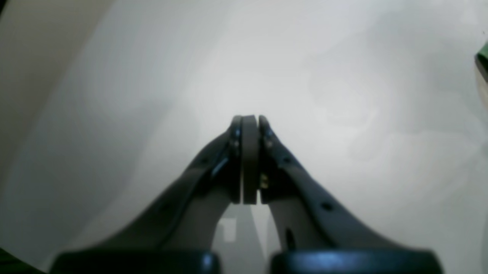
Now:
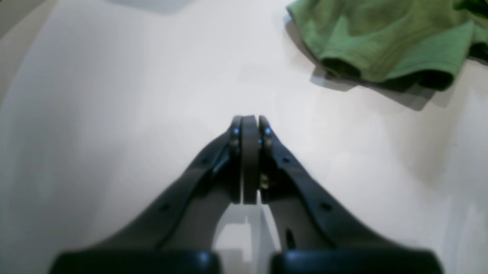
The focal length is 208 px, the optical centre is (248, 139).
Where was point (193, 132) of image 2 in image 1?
[292, 81]
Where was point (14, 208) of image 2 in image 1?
[121, 118]
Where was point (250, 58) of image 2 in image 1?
[356, 23]
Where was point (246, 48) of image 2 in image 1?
[353, 14]
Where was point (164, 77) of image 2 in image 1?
[270, 29]
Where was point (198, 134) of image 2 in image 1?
[297, 84]
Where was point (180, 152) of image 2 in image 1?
[278, 96]
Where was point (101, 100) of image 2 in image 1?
[207, 40]
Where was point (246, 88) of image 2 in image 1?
[348, 50]
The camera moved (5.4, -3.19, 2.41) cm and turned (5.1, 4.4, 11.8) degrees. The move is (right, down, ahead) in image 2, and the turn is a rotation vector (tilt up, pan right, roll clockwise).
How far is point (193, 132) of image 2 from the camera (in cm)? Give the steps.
Match in image 1: (292, 81)
Lens distortion: small
Corrected for the turn = (292, 81) rotated by (-5.1, -4.4, -11.8) degrees = (264, 95)
Shift in x = 264 - 193 = 71 px
Pixels from centre = 264 - 248 = 16 px
Depth = (focal length * move right - pixels from centre * move ahead) / shift = (208 * 5.4 - 16 * 2.41) / 71 = (1123.2 - 38.56) / 71 = 1084.64 / 71 = 15.3 cm
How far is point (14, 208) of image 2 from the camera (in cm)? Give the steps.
Match in image 1: (121, 118)
Lens distortion: too large to triangulate
Depth by eye: about 16.4 cm
